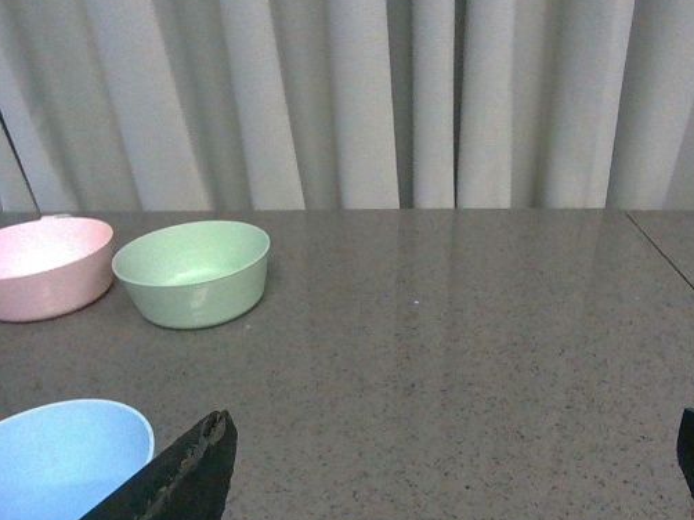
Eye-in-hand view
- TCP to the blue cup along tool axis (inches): 3.2
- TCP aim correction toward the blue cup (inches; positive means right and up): (-6.2, -4.1)
